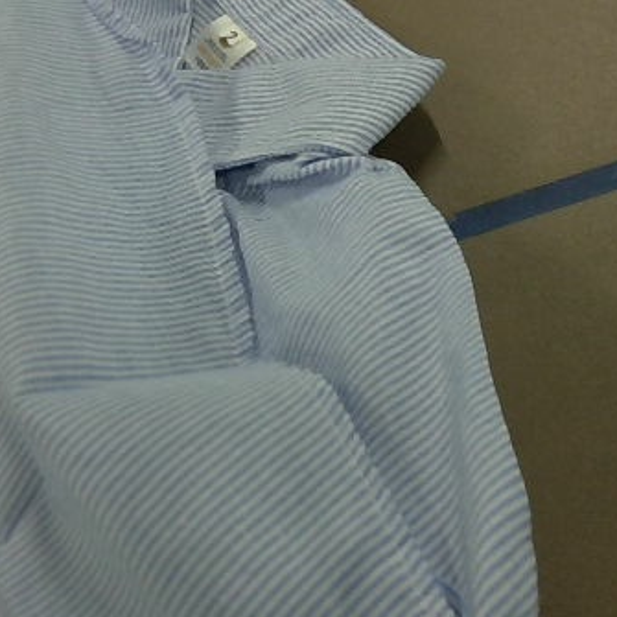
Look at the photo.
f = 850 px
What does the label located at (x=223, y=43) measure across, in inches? 0.9 inches
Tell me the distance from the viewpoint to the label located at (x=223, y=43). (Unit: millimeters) 315 millimeters
